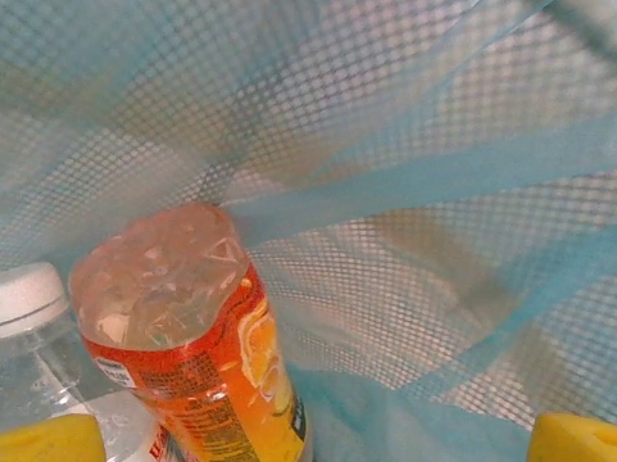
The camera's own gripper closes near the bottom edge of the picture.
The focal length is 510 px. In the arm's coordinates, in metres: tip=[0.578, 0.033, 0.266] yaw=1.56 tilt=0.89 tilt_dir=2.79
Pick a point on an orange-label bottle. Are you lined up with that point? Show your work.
Orange-label bottle: pixel (198, 352)
Going straight down, the gripper lands at: (207, 443)
Offset right in the image ~ -0.013 m
Offset up in the image ~ 0.026 m
Image right, in the arm's axes = (cos(yaw), sin(yaw)) = (cos(1.56), sin(1.56)) = (0.011, 1.000)
Image up, in the arm's axes = (-sin(yaw), cos(yaw)) = (-1.000, 0.011)
Move = offset right * image right + offset up * image up = -0.013 * (0.011, 1.000) + 0.026 * (-1.000, 0.011) = (-0.026, -0.013) m
Goal = tip + move = (0.578, 0.033) + (-0.026, -0.013) = (0.552, 0.020) m
Length of the move = sqrt((-0.026)**2 + (-0.013)**2) = 0.029 m
Lined up (within 0.02 m)? 0.029 >= 0.02, so no
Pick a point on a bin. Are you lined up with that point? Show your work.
Bin: pixel (448, 108)
Going straight down, the gripper lands at: (207, 443)
Offset right in the image ~ 0.027 m
Offset up in the image ~ 0.070 m
Image right, in the arm's axes = (cos(yaw), sin(yaw)) = (cos(1.56), sin(1.56)) = (0.011, 1.000)
Image up, in the arm's axes = (-sin(yaw), cos(yaw)) = (-1.000, 0.011)
Move = offset right * image right + offset up * image up = 0.027 * (0.011, 1.000) + 0.070 * (-1.000, 0.011) = (-0.070, 0.028) m
Goal = tip + move = (0.578, 0.033) + (-0.070, 0.028) = (0.508, 0.061) m
Length of the move = sqrt((-0.070)**2 + 0.028**2) = 0.075 m
Lined up (within 0.02 m)? 0.075 >= 0.02, so no
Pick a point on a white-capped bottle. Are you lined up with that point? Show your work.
White-capped bottle: pixel (31, 339)
Going straight down, the gripper lands at: (207, 443)
Offset right in the image ~ -0.065 m
Offset up in the image ~ 0.036 m
Image right, in the arm's axes = (cos(yaw), sin(yaw)) = (cos(1.56), sin(1.56)) = (0.011, 1.000)
Image up, in the arm's axes = (-sin(yaw), cos(yaw)) = (-1.000, 0.011)
Move = offset right * image right + offset up * image up = -0.065 * (0.011, 1.000) + 0.036 * (-1.000, 0.011) = (-0.037, -0.065) m
Goal = tip + move = (0.578, 0.033) + (-0.037, -0.065) = (0.541, -0.032) m
Length of the move = sqrt((-0.037)**2 + (-0.065)**2) = 0.075 m
Lined up (within 0.02 m)? 0.075 >= 0.02, so no
